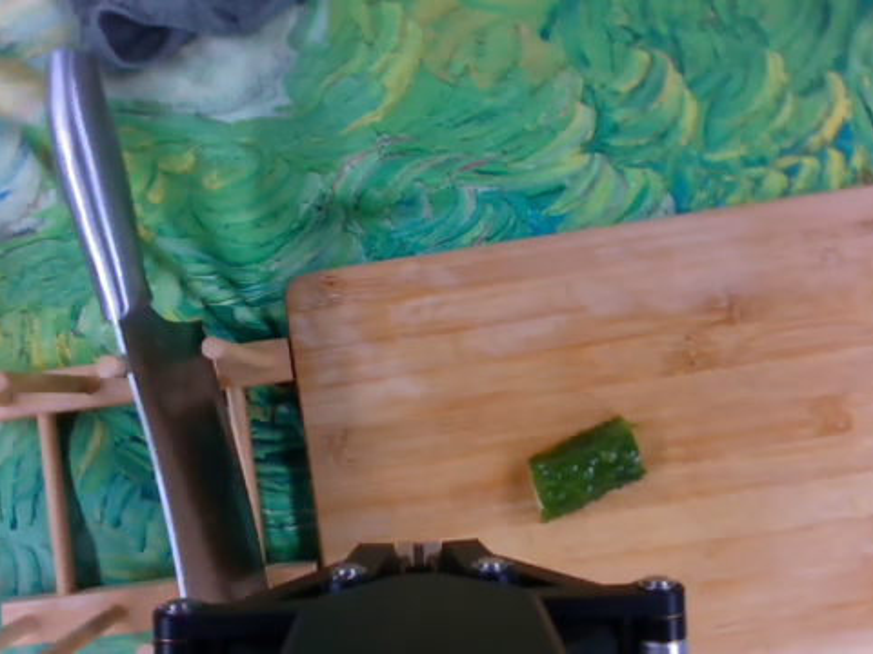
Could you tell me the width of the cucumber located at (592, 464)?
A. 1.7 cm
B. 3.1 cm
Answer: B
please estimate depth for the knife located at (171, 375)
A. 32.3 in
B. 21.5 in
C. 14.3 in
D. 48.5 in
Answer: C
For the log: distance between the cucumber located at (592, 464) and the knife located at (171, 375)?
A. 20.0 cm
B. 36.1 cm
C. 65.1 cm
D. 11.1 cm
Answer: A
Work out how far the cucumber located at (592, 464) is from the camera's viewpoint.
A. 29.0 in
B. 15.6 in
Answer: B
